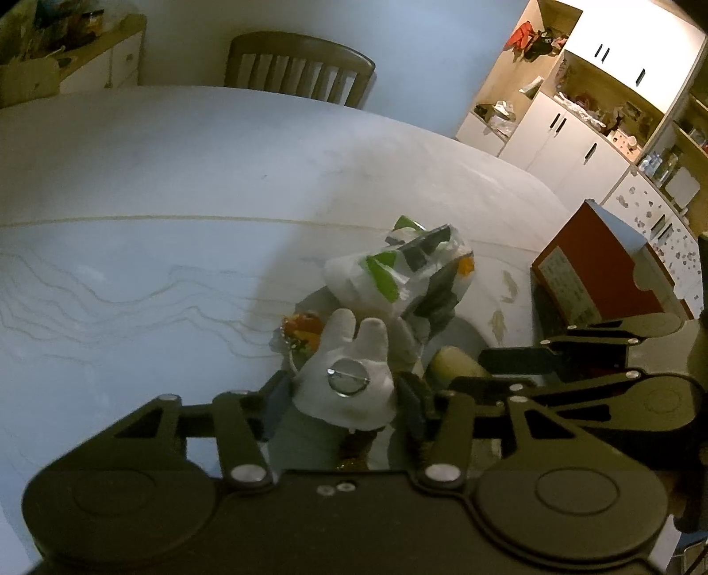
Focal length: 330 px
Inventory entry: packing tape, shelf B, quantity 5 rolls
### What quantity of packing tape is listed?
The listed quantity is 5 rolls.

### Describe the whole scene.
A dark gripper reaches over a large pale table, with a white bunny-shaped item bearing a round metal piece between its fingers. A crumpled plastic wrapper and other small items lie nearby, with an open reddish box to the right. Behind the table are a wooden chair, a blue-grey wall and white cabinets with shelves.

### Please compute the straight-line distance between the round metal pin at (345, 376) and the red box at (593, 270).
29.3 cm

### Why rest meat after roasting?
Resting lets the juices settle back into the meat so that less runs out when it is cut.

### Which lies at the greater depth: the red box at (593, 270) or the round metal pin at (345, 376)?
the red box

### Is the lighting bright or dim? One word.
Dim

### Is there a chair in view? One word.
Yes

